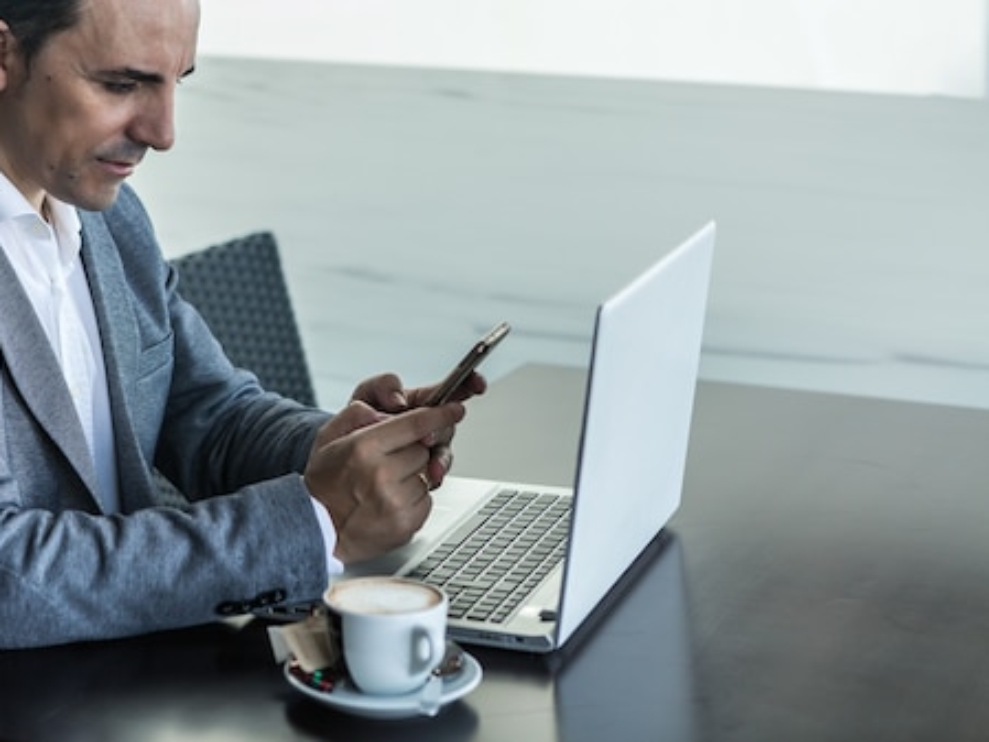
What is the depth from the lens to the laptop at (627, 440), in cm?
150.6
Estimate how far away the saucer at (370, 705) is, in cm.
126.3
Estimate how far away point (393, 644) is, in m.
1.260
